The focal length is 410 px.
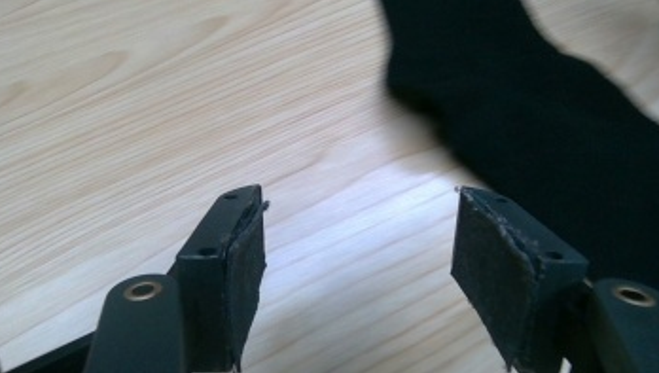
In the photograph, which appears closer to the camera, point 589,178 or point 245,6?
point 589,178

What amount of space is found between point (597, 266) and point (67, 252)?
171 mm

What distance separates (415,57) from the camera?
186mm

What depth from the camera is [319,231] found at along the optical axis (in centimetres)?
13.9

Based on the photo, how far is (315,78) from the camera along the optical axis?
17.9 cm

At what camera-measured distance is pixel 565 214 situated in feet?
0.475

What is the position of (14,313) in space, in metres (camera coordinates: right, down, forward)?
(-0.096, 0.038, 0.121)

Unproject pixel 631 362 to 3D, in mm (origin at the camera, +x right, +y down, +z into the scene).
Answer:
(38, 22, 52)

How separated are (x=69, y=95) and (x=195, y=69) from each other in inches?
2.08

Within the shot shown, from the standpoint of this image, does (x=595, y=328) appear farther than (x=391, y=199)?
No

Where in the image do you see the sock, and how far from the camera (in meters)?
(561, 129), 0.167 meters

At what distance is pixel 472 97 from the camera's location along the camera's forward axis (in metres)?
0.174

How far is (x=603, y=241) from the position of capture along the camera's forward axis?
0.140m

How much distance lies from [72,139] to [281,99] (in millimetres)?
83

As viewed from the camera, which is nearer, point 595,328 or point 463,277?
point 595,328

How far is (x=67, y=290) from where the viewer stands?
4.93 inches

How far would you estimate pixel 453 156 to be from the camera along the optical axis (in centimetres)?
15.9

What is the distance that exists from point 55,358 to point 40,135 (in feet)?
0.424
